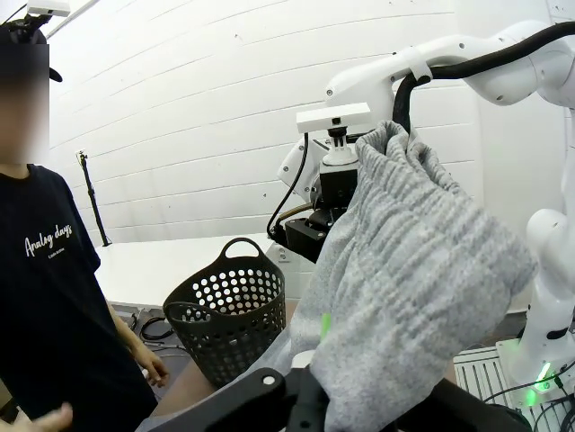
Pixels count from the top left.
nearer the camera, pixel (150, 86) or pixel (279, 274):
Pixel (279, 274)
sensor-to-pixel (48, 300) distance:
44cm
farther object (pixel (455, 22) | pixel (136, 234)):
Pixel (136, 234)
pixel (552, 164) distance from lens:
143cm
pixel (255, 101) depth (from camera):
179cm
pixel (279, 274) distance from pixel (48, 300):
44cm
